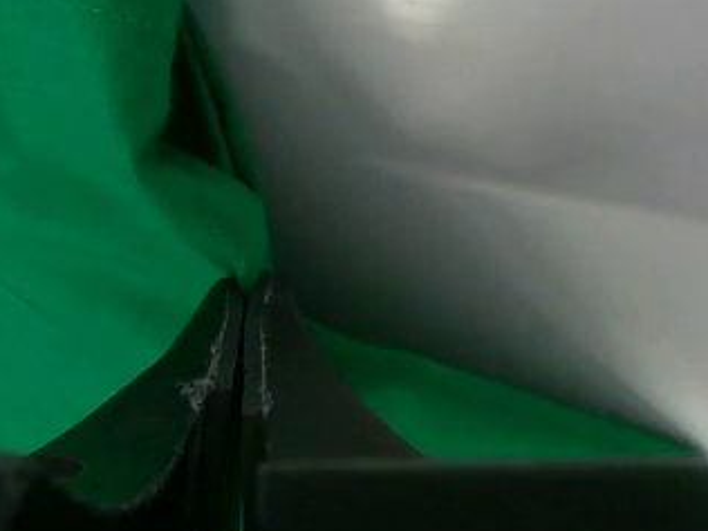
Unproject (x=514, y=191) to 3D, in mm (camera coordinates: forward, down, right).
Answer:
(156, -13, 28)

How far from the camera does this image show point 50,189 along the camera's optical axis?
0.186 m

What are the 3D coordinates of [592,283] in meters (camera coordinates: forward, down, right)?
(0.161, 0.003, 0.042)

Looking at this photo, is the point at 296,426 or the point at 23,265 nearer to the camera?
the point at 296,426

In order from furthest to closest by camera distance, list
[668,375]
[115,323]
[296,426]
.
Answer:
[115,323]
[668,375]
[296,426]

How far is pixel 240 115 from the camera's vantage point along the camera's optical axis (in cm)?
17.0

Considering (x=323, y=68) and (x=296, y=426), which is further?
(x=323, y=68)

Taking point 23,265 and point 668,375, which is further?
point 23,265

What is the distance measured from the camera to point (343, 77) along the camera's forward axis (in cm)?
15.5

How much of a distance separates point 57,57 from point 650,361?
124mm

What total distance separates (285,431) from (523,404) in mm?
103

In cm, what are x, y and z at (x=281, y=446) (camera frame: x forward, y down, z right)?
(8.0, 1.6, -0.7)

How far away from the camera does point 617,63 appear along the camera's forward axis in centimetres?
13.3

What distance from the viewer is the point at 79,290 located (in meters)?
0.205

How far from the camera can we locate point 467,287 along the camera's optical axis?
17.5 cm

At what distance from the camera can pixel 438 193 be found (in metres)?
0.163

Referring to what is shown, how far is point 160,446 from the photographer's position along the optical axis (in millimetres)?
80

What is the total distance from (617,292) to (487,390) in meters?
0.034

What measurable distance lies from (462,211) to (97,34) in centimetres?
7.3

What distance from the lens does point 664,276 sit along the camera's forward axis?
0.154m

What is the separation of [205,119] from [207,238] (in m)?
0.023

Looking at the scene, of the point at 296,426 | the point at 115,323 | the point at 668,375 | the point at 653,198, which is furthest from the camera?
the point at 115,323
